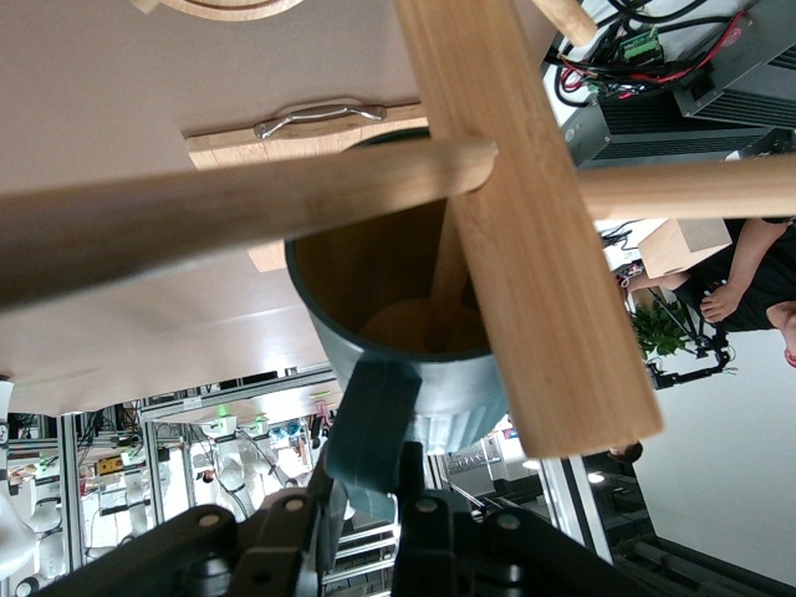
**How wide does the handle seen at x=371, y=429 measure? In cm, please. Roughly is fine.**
It measures about 2 centimetres.

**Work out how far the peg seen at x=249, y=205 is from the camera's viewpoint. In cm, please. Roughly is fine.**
Looks like 7 centimetres.

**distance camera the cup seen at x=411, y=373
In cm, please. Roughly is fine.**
The camera is 13 centimetres from the cup seen at x=411, y=373.

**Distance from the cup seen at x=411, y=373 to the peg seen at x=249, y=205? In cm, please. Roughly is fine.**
About 7 centimetres.

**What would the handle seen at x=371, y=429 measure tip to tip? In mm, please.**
Somewhere around 31 millimetres.

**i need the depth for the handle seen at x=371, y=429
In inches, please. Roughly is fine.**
That's 5 inches.

